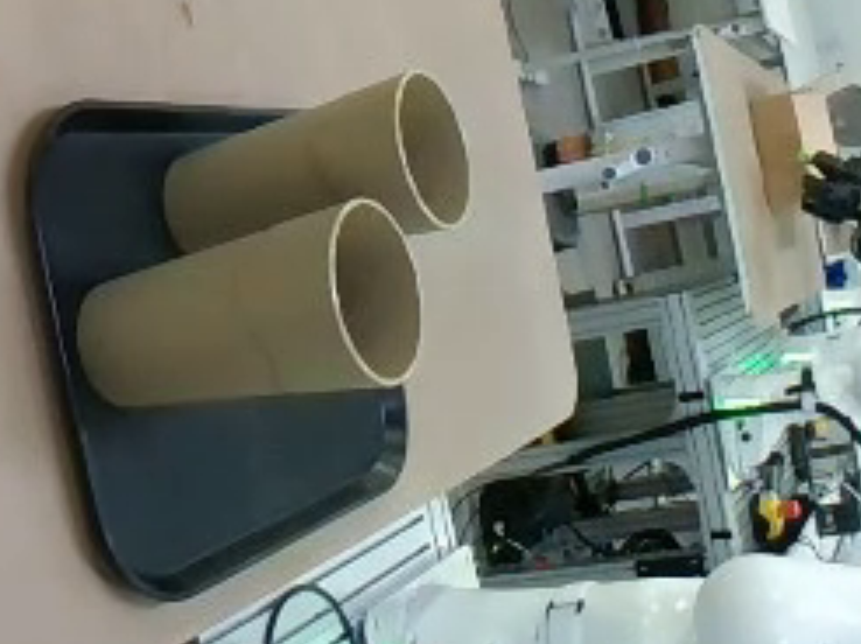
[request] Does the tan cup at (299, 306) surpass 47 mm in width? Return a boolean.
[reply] True
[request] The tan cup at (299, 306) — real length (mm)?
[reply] 172 mm
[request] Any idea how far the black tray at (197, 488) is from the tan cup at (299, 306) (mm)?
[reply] 181 mm
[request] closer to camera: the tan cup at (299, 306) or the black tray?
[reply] The tan cup
